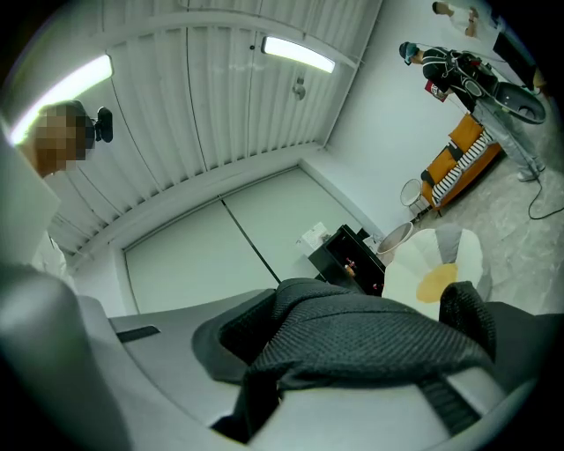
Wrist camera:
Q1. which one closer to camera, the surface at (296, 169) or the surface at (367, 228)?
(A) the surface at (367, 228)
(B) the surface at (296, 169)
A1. A

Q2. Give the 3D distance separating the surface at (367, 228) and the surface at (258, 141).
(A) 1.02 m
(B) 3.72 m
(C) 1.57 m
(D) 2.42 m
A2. D

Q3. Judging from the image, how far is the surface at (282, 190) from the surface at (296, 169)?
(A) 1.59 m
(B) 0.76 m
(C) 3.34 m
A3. B

